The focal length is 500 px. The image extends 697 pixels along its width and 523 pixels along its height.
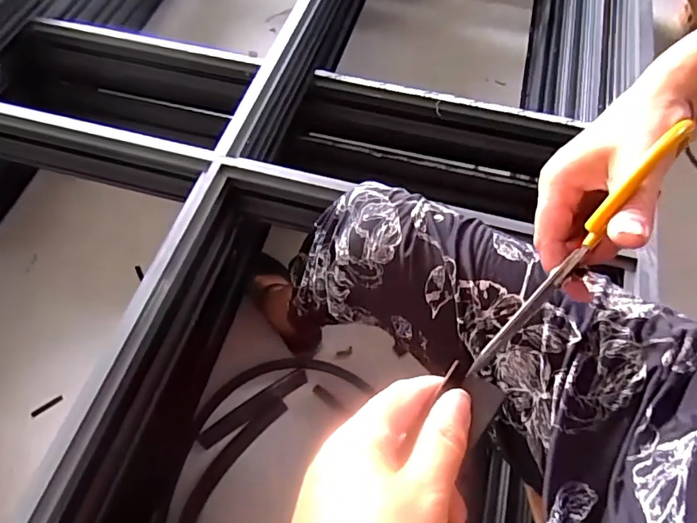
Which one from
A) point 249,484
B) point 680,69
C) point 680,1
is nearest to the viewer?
point 680,69

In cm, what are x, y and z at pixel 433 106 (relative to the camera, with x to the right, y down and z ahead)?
(15.5, -28.0, 90.9)

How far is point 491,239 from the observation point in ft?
1.58

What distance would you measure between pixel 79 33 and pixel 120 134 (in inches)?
15.38

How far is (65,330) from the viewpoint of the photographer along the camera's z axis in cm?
104.1

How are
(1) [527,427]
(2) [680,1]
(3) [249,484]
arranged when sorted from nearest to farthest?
1. (1) [527,427]
2. (3) [249,484]
3. (2) [680,1]

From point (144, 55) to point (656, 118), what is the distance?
951 mm

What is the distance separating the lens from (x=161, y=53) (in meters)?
0.97

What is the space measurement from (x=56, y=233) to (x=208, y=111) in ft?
1.30

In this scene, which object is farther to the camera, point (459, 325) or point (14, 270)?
point (14, 270)

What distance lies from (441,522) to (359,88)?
830mm

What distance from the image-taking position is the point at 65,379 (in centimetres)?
95.5

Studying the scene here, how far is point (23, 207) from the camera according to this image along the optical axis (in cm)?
100.5

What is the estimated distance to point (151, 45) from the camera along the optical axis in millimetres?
962

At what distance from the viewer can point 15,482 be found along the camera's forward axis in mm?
873

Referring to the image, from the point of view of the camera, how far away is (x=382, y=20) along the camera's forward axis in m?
1.52

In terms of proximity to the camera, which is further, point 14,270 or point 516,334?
point 14,270

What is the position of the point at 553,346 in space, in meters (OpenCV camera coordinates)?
(0.179, 0.074, 0.435)

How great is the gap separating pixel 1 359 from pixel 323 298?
71.7cm

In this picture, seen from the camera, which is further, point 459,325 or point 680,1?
point 680,1

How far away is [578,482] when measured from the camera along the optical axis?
1.349ft

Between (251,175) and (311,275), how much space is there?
0.18m

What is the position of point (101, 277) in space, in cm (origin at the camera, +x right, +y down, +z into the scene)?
(-51.5, 3.3, 106.5)
